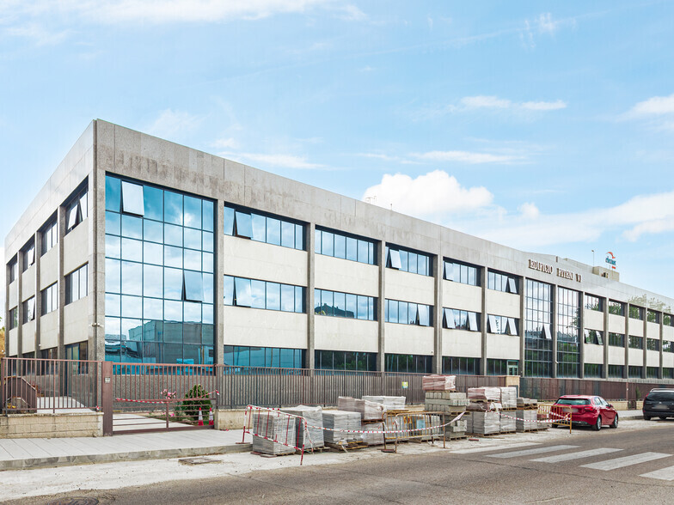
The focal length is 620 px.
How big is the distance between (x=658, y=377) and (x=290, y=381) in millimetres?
63965

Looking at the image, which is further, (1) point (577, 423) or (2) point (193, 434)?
(1) point (577, 423)

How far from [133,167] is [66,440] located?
12.5 metres

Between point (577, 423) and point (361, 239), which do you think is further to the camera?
point (361, 239)

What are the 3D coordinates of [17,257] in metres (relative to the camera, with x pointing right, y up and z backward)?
(-20.76, -0.31, -40.42)

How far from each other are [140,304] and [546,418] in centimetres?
1760

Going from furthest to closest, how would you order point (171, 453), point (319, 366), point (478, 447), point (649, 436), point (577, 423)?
point (319, 366)
point (577, 423)
point (649, 436)
point (478, 447)
point (171, 453)

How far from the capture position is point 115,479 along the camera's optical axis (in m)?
11.8

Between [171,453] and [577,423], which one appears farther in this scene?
[577,423]

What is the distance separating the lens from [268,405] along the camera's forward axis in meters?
22.0

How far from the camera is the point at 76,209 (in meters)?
27.6

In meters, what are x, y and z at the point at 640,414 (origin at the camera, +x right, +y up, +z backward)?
(18.32, -9.80, -37.12)

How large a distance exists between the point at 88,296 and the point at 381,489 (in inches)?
691

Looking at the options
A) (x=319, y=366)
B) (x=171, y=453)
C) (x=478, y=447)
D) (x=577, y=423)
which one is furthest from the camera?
(x=319, y=366)

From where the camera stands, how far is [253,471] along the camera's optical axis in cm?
1304

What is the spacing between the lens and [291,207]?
3167 centimetres

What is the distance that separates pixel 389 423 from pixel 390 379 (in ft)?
34.2

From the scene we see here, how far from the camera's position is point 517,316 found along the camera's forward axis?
4907 cm

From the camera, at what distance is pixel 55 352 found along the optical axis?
30.4 m

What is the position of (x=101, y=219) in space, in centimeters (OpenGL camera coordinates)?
(-926, 130, -2445)

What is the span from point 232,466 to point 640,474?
8.70m

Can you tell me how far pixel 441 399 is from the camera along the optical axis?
21.8 meters

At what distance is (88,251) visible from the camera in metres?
24.7
